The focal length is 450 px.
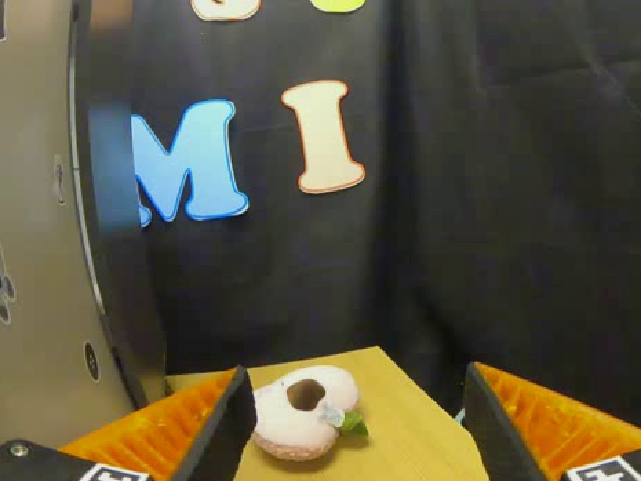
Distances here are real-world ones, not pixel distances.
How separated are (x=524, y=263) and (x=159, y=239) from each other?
29.64 inches

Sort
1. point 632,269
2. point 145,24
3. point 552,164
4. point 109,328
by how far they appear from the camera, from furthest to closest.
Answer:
1. point 145,24
2. point 552,164
3. point 632,269
4. point 109,328

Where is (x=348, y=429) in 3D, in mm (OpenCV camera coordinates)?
(34, 315, 594)

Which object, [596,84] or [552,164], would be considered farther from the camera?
[552,164]

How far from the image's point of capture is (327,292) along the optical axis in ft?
3.303

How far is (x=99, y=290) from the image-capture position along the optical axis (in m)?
0.428

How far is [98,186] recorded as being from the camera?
1.379 feet

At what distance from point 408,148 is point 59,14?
2.605ft

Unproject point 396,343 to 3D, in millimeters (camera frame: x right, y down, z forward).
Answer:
(180, 293, 1054)

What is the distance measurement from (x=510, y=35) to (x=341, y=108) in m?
0.419

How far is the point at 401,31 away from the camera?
0.958m

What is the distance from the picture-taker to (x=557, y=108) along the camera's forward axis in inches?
26.39

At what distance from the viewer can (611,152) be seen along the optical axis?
0.598 m

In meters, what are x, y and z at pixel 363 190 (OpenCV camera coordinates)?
(0.096, -0.125, 0.984)

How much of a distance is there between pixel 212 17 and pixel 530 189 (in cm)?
82.0

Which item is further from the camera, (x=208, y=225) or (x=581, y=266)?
(x=208, y=225)

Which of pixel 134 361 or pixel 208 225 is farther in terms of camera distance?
pixel 208 225

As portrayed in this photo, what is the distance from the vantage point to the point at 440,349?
1008mm

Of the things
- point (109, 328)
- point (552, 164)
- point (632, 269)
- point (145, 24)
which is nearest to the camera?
point (109, 328)

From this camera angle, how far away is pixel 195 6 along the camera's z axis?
87.5cm

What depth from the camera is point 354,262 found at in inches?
39.54

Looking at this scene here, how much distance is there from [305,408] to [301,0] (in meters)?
0.981

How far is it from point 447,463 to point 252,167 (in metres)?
0.747
